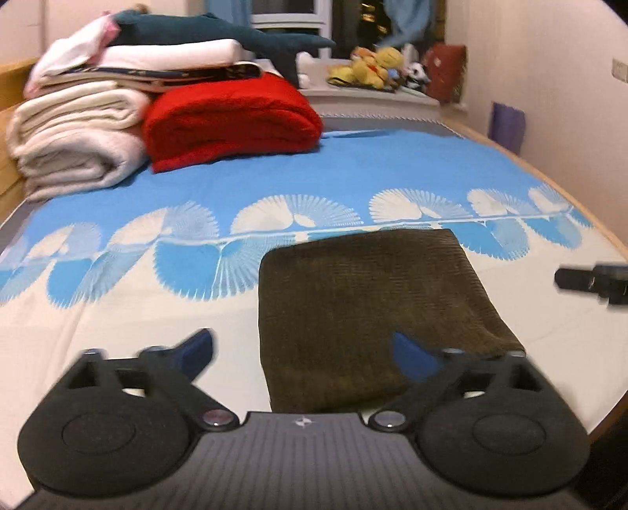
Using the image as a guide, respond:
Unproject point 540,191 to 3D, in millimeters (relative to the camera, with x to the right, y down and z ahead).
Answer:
(854, -264, 795)

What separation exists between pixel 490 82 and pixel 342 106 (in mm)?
923

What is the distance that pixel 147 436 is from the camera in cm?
4.8

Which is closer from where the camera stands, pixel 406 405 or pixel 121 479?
pixel 121 479

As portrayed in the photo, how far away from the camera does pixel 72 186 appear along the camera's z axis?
78.0 cm

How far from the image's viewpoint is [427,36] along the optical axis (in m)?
1.40

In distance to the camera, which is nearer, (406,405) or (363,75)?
(406,405)

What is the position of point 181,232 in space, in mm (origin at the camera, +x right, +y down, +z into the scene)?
(-281, -70, 601)

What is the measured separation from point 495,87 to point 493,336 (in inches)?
63.87

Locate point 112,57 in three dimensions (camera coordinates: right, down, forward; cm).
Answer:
(-69.3, -73.1, 65.4)

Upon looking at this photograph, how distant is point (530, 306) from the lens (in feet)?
1.43

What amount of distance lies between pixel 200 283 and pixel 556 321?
67.7cm

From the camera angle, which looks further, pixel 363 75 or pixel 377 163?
pixel 363 75

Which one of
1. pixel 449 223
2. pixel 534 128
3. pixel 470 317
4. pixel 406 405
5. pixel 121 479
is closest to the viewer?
pixel 121 479

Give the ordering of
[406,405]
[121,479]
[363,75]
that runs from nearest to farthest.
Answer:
[121,479] < [406,405] < [363,75]

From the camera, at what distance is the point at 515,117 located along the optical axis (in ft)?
3.63

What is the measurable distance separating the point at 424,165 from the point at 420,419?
3.242 feet

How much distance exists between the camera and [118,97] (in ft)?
2.30

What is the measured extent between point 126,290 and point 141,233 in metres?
0.19

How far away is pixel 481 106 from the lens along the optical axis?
50.26 inches

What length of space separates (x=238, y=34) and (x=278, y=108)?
39.4cm

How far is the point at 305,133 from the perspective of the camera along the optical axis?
90.3 centimetres

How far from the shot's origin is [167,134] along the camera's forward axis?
31.03 inches
